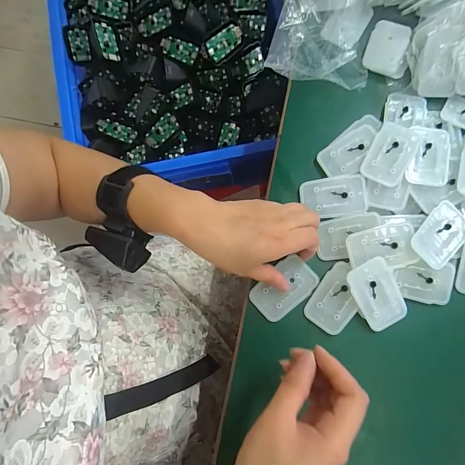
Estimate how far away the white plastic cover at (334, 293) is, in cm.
31.5
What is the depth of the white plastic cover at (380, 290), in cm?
30.6
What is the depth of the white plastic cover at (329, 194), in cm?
33.3
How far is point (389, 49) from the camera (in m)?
0.36
